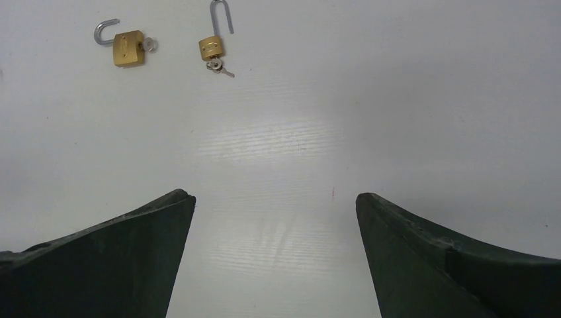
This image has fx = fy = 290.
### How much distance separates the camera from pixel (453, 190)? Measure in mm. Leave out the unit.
323

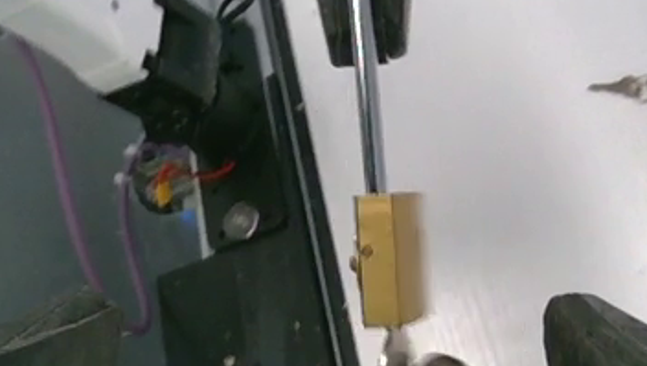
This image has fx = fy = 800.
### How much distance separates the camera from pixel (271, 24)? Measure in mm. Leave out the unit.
679

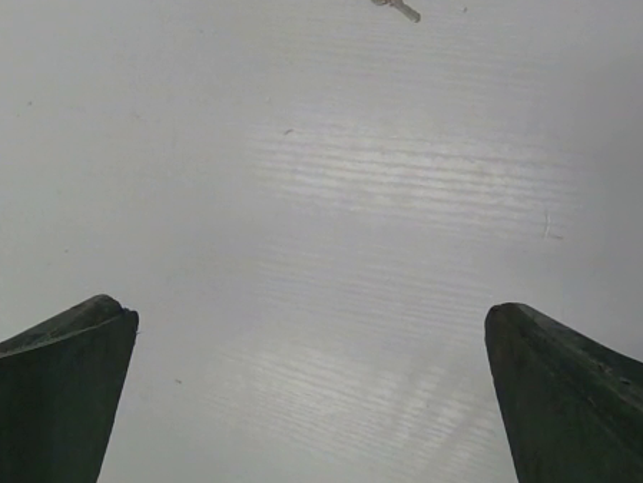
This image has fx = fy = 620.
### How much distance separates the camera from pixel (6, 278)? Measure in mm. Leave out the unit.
427

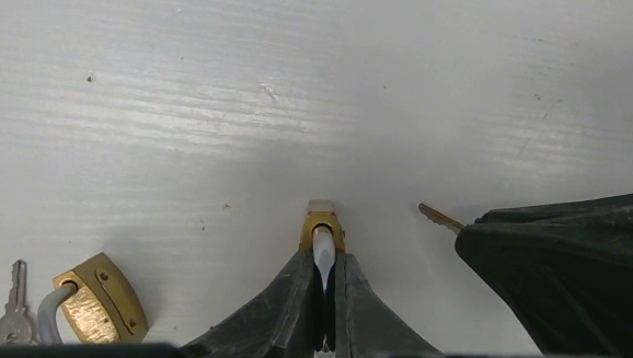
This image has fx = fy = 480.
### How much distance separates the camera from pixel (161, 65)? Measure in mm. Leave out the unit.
187

